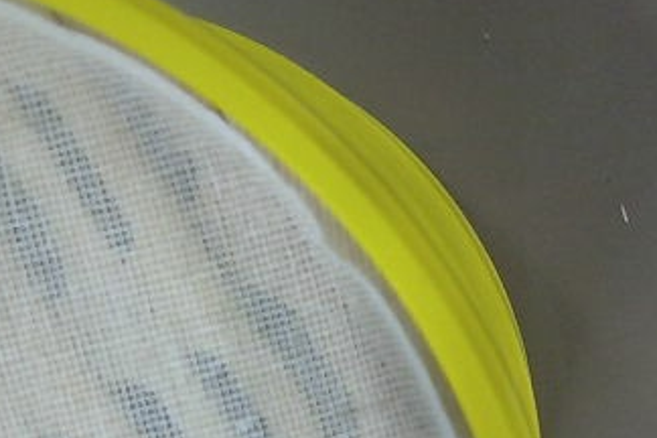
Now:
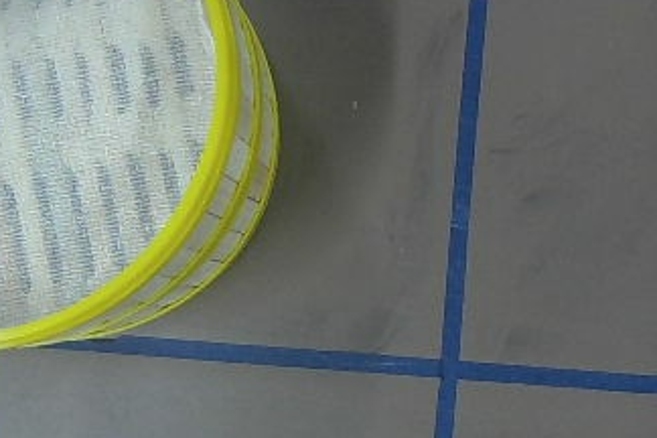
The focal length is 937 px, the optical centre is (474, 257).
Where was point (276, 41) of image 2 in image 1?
[445, 146]
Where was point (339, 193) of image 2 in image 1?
[649, 378]
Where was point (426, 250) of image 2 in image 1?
out of view
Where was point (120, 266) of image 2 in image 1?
out of view
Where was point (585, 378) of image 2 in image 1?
out of view
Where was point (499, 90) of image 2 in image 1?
out of view
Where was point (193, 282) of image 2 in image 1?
out of view
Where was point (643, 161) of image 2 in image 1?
out of view
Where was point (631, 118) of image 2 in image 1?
out of view
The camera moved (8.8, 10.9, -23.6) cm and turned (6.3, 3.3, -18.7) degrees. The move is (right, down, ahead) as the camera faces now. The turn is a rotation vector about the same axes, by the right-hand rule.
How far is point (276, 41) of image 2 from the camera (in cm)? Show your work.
In image 1: (445, 146)
Lens distortion: small
With the camera's turn undone = (445, 146) rotated by (-6.3, -3.3, 18.7) degrees = (413, 235)
Shift in y = 235 - 41 = 194 px
Pixels from centre = 235 - 257 = -22 px
Depth = (focal length × move down - pixels from centre × move ahead) / shift = (937 × 10.9 - (-22) × (-23.6)) / 194 = (10213.3 - 519.2) / 194 = 9694.1 / 194 = 50.0 cm
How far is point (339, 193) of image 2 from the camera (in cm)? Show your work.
In image 1: (649, 378)
Lens distortion: small
With the camera's turn undone = (649, 378) rotated by (-6.3, -3.3, 18.7) degrees = (533, 524)
Shift in y = 524 - 193 = 331 px
Pixels from centre = 524 - 257 = 267 px
Depth = (focal length × move down - pixels from centre × move ahead) / shift = (937 × 10.9 - 267 × (-23.6)) / 331 = (10213.3 - (-6301.2)) / 331 = 16514.5 / 331 = 49.9 cm
